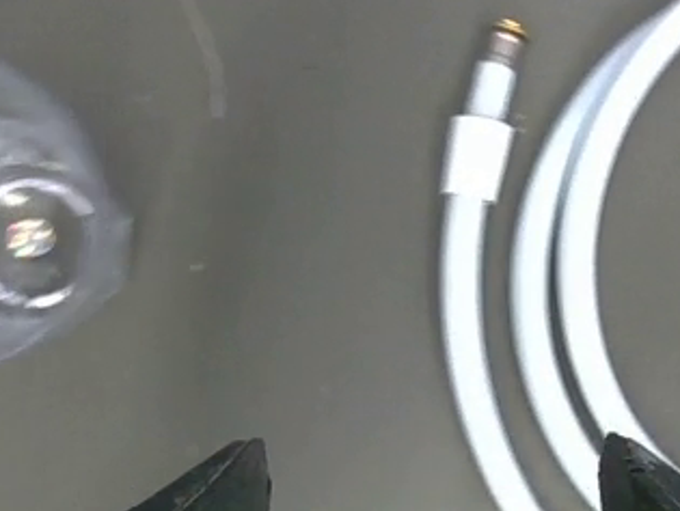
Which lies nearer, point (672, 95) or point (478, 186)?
point (478, 186)

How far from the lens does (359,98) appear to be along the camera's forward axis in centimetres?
32.8

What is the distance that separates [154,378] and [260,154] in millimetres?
92

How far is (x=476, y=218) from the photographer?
31.1cm

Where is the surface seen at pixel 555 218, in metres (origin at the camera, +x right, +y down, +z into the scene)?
(0.083, -0.014, 0.320)

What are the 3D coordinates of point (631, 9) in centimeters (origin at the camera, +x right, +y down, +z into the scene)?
(11.6, -9.7, 33.6)

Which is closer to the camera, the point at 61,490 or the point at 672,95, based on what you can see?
the point at 61,490

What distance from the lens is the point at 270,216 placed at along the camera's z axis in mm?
322

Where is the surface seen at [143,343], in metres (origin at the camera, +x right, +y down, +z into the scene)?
(-0.072, 0.033, 0.316)

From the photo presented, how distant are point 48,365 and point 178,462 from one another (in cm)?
5.8

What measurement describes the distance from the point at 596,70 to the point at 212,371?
0.187 metres

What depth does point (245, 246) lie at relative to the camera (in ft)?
1.053

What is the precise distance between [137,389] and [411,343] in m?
0.103

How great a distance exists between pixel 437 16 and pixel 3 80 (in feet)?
0.525

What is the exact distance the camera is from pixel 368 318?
12.63 inches

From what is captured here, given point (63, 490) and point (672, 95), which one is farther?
point (672, 95)

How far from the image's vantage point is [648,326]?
325mm

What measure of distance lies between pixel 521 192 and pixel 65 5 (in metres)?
0.180

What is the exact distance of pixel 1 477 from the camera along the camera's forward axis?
31.0cm

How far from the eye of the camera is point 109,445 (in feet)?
1.026

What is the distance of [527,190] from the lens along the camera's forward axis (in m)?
0.321
